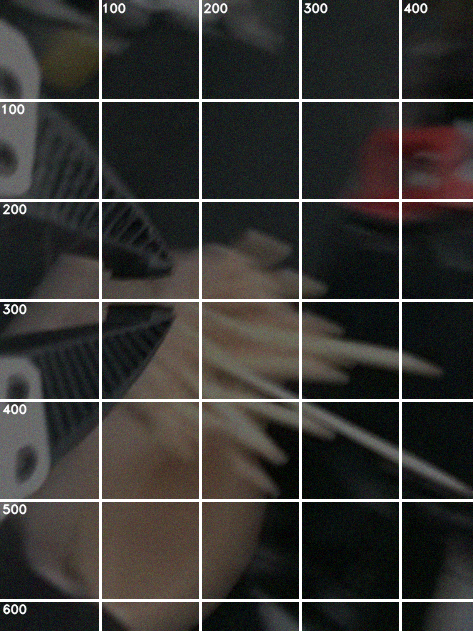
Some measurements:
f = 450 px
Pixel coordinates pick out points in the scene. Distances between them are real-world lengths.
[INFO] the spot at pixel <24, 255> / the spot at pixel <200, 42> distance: 8 inches
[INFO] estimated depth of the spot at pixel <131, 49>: 12 inches
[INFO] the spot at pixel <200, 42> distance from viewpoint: 13 inches
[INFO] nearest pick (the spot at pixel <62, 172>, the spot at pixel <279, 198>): The spot at pixel <62, 172>
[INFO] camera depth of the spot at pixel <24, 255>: 11 inches
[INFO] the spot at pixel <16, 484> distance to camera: 3 inches
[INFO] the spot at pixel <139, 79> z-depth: 12 inches
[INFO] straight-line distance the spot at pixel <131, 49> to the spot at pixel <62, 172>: 11 inches
